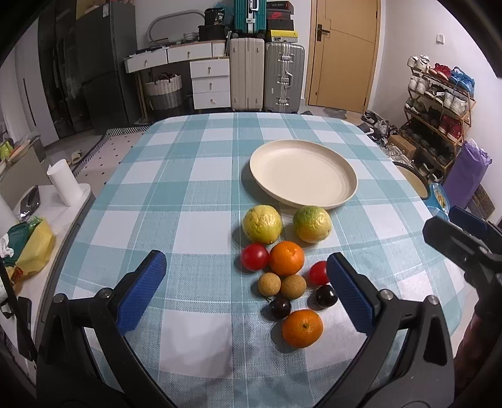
> Width of the green-yellow round fruit at pixel (262, 222) please. Roughly is fine.
5 centimeters
> How far is the green-yellow round fruit at pixel (262, 222) from where the picture was taken? Roughly is fine.
22 centimeters
> Taking depth into account, what's the distance between the cream plate at pixel (300, 173) and the green-yellow round fruit at pixel (262, 222)? Roughly is fine.
17 centimeters
